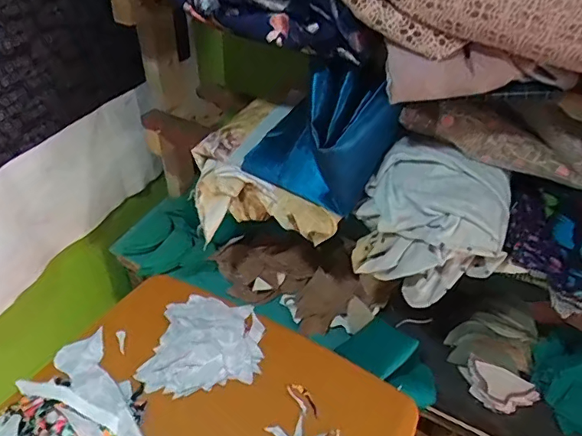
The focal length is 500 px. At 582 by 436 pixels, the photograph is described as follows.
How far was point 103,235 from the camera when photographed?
1.10 m

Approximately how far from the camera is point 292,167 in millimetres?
720

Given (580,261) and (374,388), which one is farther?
(374,388)

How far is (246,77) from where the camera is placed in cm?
99.2

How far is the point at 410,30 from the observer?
1.730 feet

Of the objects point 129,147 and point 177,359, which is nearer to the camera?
point 177,359

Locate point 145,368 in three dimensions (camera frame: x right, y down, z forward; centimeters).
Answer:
(-20.3, 21.0, 69.3)

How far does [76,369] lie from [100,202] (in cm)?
43.0

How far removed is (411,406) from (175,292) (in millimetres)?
397

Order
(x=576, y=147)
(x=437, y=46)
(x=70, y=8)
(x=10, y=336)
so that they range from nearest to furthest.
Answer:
(x=437, y=46), (x=576, y=147), (x=70, y=8), (x=10, y=336)

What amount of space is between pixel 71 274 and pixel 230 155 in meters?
0.54

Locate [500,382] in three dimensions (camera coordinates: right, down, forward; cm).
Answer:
(32.1, 25.3, 76.3)

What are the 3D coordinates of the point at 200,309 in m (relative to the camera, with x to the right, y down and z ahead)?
(-0.140, 0.142, 0.770)

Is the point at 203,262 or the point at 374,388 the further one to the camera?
the point at 203,262

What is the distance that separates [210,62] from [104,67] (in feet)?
0.88

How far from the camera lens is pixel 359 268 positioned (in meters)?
0.72

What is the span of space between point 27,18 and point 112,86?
206 millimetres

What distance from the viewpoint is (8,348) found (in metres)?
0.96

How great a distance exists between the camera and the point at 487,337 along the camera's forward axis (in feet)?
2.68

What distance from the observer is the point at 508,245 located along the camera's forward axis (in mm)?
648

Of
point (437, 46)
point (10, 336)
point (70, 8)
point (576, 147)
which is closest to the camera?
point (437, 46)

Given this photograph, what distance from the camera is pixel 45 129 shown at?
33.14 inches

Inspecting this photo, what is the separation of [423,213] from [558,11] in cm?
26.4
